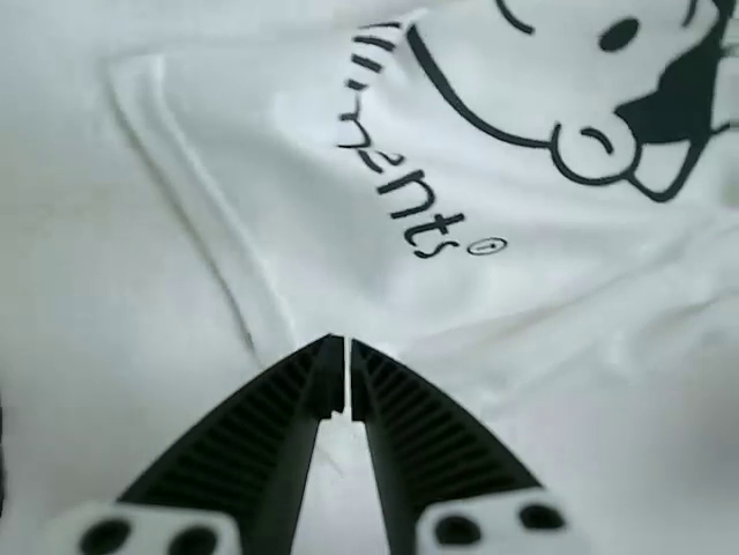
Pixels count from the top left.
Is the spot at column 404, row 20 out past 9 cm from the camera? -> Yes.
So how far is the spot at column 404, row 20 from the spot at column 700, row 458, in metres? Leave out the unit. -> 0.196
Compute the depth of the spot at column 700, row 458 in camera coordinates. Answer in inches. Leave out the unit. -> 8.1
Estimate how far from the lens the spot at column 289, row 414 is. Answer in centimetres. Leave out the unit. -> 10.3
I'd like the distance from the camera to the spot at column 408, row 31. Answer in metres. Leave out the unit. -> 0.152
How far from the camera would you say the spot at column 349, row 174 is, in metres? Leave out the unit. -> 0.165
